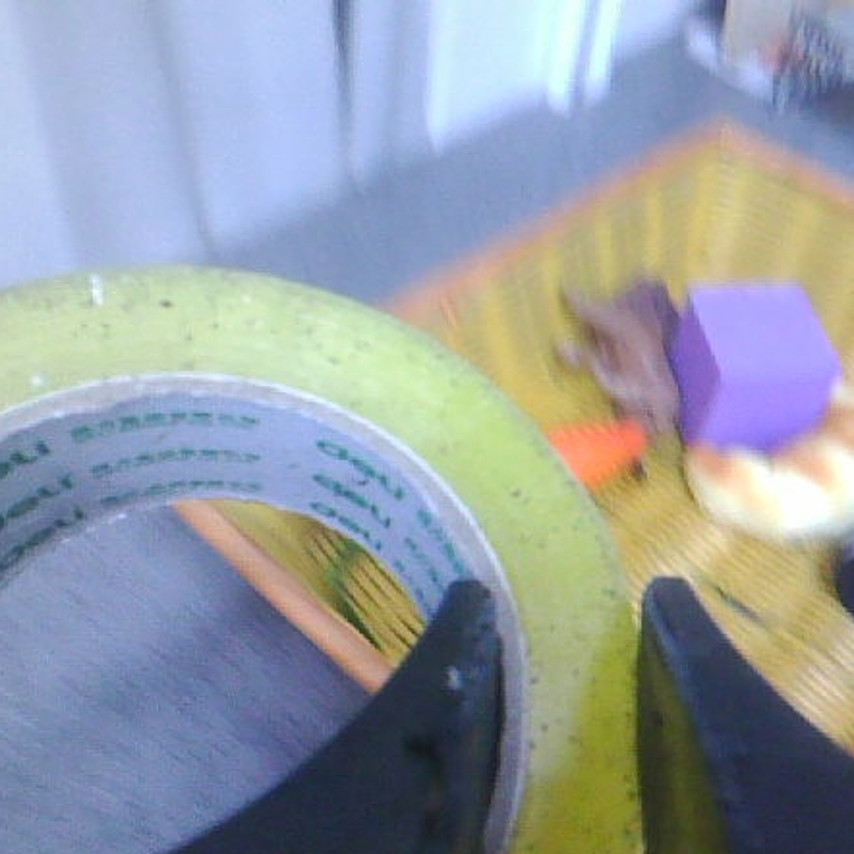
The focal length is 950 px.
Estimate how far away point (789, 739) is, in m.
0.08
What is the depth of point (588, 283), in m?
0.49
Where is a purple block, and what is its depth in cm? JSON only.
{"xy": [754, 358], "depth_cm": 43.6}
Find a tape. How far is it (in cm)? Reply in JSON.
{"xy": [111, 395], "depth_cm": 10.7}
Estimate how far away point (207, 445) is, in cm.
11.9
